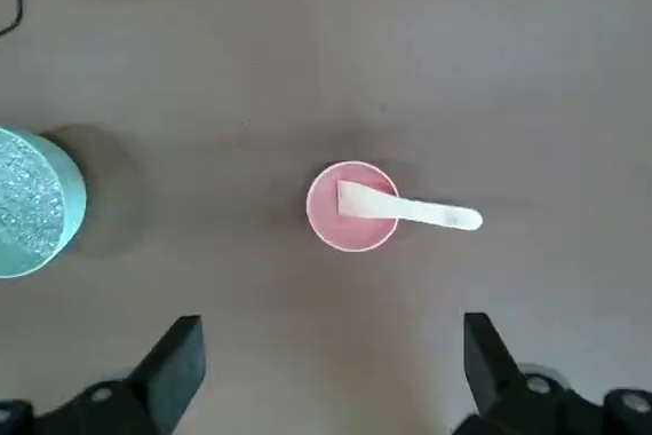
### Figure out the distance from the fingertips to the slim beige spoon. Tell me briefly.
The fingertips are 39.9cm from the slim beige spoon.

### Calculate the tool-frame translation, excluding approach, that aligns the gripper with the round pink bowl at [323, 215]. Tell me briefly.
The gripper should go 4.4cm left and 6.6cm down.

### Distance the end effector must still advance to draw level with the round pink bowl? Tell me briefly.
42.7cm in the pointing direction.

